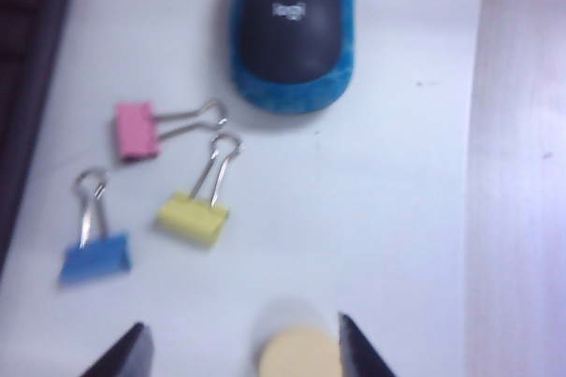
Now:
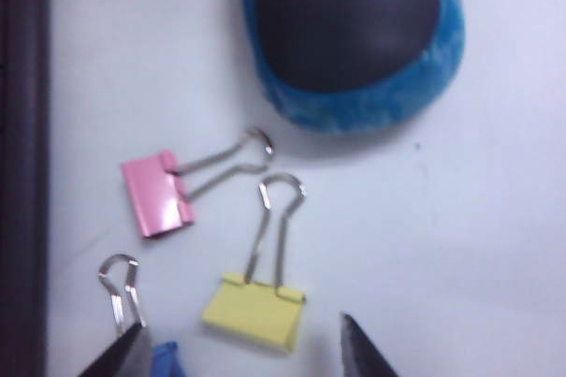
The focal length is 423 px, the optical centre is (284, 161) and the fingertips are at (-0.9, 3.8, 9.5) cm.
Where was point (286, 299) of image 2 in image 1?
[215, 214]
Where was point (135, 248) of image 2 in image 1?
[107, 167]
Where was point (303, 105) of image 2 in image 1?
[257, 86]
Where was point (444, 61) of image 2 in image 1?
[339, 80]
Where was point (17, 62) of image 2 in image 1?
[46, 12]
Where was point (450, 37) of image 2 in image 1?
[344, 68]
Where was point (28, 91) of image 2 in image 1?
[49, 35]
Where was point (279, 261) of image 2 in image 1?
[215, 189]
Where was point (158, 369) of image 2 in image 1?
[114, 249]
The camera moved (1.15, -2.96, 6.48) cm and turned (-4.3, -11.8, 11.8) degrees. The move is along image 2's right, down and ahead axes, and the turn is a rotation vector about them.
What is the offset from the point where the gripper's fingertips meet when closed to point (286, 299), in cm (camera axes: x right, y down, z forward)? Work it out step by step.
Match in image 1: (215, 214)
Lens distortion: small
Corrected for the turn = (215, 214) rotated by (4.3, 11.8, -11.8) degrees = (311, 186)
Parallax in y = 186 - 299 = -113 px
Pixels from centre = 186 - 161 = 25 px
Depth = (focal length * move down - pixels from centre * move ahead) / parallax = (423 * (-2.96) - 25 * 6.48) / (-113) = (-1252.08 - 162) / (-113) = -1414.08 / (-113) = 12.5 cm
Right of the camera = (x - centre x) * depth / focal length = (286 - 284) * 12.5 / 423 = 0.1 cm
Down from the camera = (y - centre y) * depth / focal length = (299 - 161) * 12.5 / 423 = 4.1 cm
From the fingertips = (right, down, depth) - fingertips = (0.1, 4.1, 12.5) - (-0.9, 3.8, 9.5) = (1.0, 0.3, 3.0) cm
Would the fingertips close on that exact spot? no
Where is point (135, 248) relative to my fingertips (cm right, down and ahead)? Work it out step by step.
Match in image 1: (107, 167)
Lens distortion: small
Corrected for the turn = (107, 167) rotated by (4.3, 11.8, -11.8) degrees = (204, 161)
Parallax in y = 161 - 248 = -87 px
Pixels from centre = 161 - 161 = 0 px
Depth = (focal length * move down - pixels from centre * move ahead) / parallax = (423 * (-2.96) - 0 * 6.48) / (-87) = (-1252.08 - 0) / (-87) = -1252.08 / (-87) = 14.4 cm
Right of the camera = (x - centre x) * depth / focal length = (135 - 284) * 14.4 / 423 = -5.1 cm
Down from the camera = (y - centre y) * depth / focal length = (248 - 161) * 14.4 / 423 = 3.0 cm
From the fingertips = (right, down, depth) - fingertips = (-5.1, 3.0, 14.4) - (-0.9, 3.8, 9.5) = (-4.2, -0.8, 4.9) cm
Would the fingertips close on that exact spot? no
